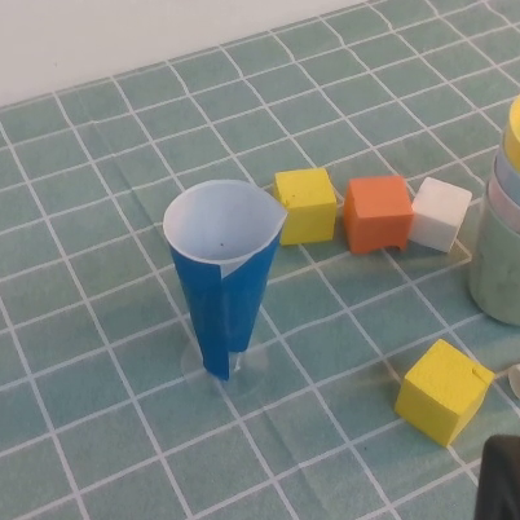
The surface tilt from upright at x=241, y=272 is 9 deg.
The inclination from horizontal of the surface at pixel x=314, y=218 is 89 deg.
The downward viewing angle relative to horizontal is 49 deg.
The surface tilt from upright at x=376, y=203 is 88 deg.
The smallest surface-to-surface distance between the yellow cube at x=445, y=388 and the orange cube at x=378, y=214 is 9cm.
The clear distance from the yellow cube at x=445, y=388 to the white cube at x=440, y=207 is 10cm.
